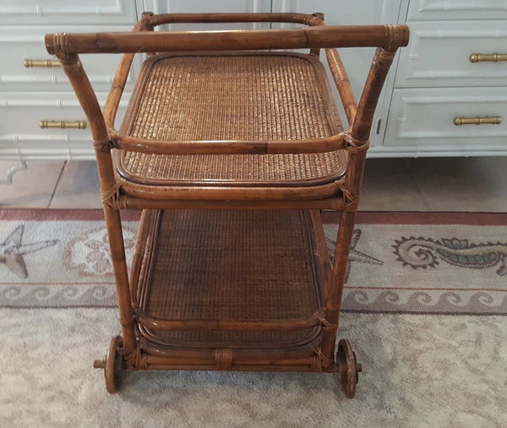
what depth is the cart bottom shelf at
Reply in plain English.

The camera is 192 cm from the cart bottom shelf.

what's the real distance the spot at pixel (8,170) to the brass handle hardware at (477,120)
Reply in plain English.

It comes to 135 cm.

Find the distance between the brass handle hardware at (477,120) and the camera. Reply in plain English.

Its depth is about 218 cm.

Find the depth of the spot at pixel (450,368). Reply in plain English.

The spot at pixel (450,368) sits about 185 cm away.

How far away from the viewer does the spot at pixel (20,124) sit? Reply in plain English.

Depth: 216 cm.

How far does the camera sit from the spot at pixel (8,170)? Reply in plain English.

Roughly 249 cm.

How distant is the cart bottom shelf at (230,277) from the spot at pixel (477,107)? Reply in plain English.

Best guess: 80 cm.

